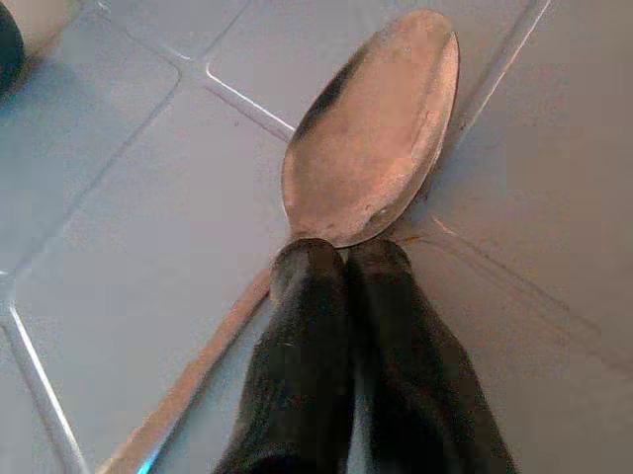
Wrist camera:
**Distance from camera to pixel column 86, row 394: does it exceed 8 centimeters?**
yes

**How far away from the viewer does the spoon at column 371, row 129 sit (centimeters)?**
Depth: 10.6 centimeters.

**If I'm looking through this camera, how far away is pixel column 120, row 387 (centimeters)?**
Estimated at 10.7 centimeters.

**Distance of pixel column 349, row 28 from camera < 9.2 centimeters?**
no

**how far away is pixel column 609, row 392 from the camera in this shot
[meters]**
I'd estimate 0.082 meters.

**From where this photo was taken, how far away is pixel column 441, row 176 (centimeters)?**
I'd say 10.7 centimeters.

